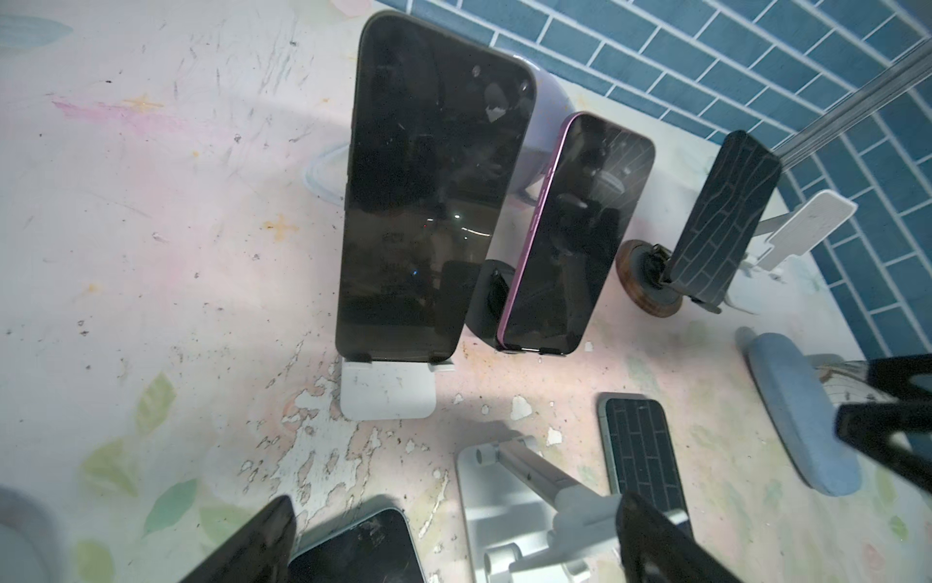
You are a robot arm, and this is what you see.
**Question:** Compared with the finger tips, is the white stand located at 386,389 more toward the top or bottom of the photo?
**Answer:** Top

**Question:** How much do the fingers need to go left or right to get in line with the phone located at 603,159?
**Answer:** Right by 0.096 m

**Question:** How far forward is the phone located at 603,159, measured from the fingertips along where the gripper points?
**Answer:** 0.159 m

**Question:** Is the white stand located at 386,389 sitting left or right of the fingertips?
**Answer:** Left

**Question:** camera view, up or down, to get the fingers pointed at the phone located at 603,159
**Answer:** Up

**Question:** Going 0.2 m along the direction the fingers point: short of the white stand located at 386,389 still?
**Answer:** No

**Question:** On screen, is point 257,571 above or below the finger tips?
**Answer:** Below

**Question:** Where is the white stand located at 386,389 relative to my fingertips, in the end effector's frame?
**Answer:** Left by 0.044 m; down by 0.057 m; forward by 0.123 m

